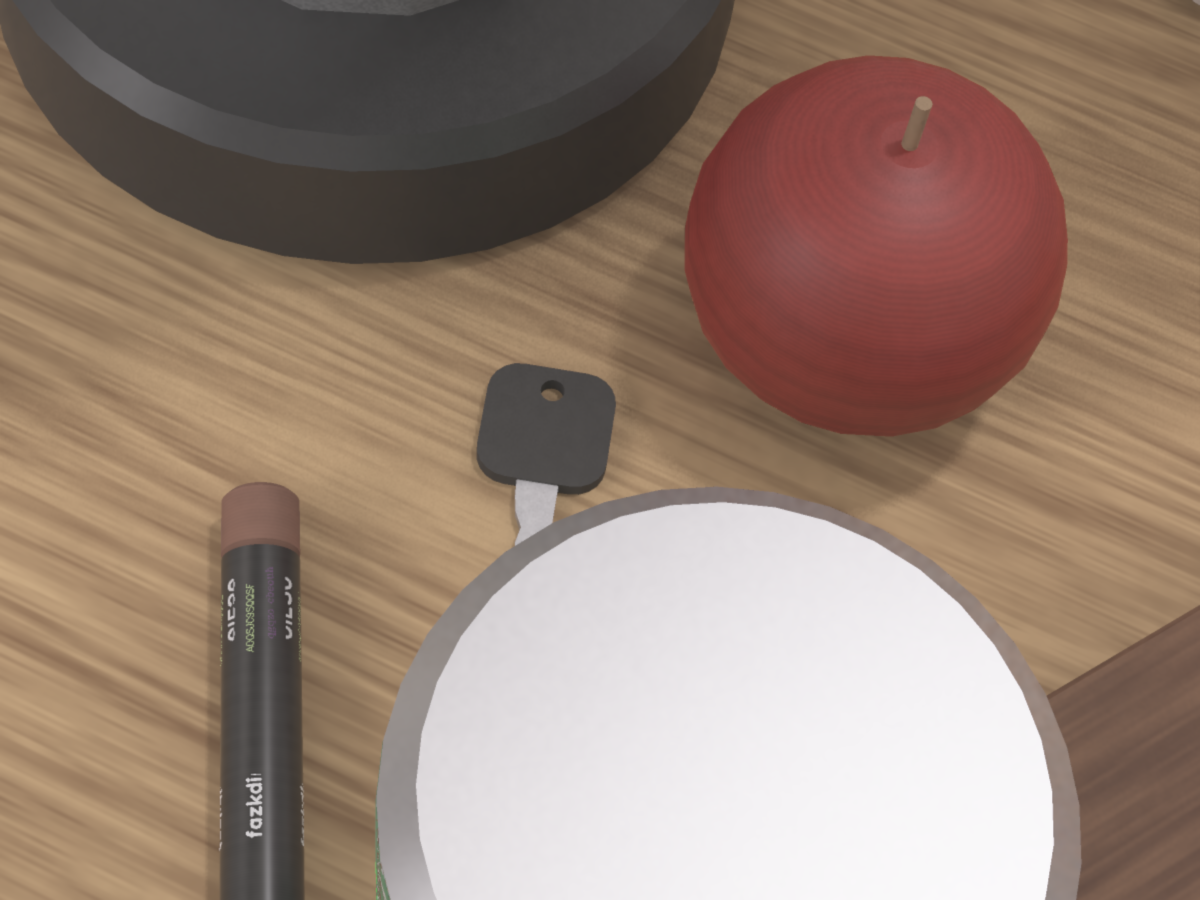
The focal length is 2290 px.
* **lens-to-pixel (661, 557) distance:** 24.7 cm
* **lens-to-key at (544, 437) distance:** 37.5 cm
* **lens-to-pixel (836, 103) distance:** 34.8 cm
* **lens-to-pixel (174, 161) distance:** 37.2 cm
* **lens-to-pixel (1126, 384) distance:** 39.3 cm
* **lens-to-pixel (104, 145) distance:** 38.1 cm
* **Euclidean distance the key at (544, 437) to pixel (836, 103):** 7.3 cm
